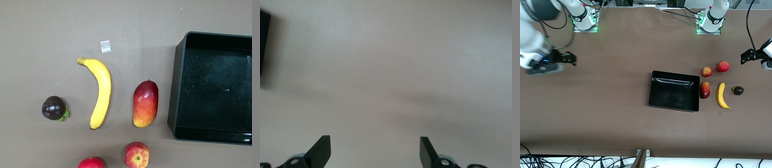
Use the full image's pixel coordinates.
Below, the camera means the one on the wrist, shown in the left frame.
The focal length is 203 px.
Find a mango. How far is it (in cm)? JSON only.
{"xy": [145, 103], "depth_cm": 49.3}
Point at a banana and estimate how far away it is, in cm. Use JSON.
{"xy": [101, 92], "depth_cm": 51.2}
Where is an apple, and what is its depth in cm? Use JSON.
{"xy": [137, 156], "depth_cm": 51.2}
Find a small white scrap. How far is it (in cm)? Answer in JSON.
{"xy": [106, 47], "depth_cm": 52.7}
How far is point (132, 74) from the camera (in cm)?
53.8
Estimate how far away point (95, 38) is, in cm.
52.4
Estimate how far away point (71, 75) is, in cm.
54.1
